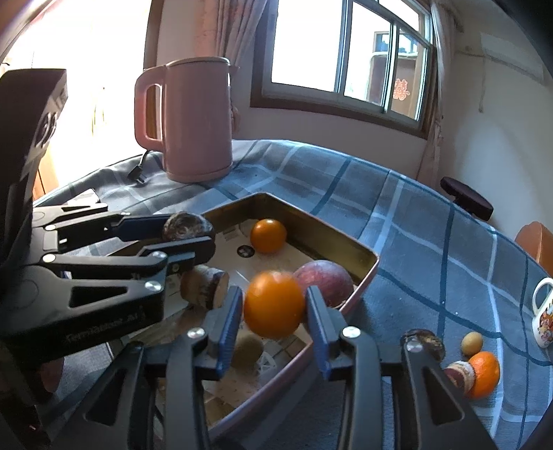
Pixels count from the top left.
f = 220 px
**Estimate depth: pixel (329, 158). In mm, please.**
377 millimetres

**Does pixel (316, 308) sit beyond the 60 millimetres mark from the camera? True or false?**
true

**Pixel (226, 169) is how far from pixel (329, 158)? In mm, please.**
194 millimetres

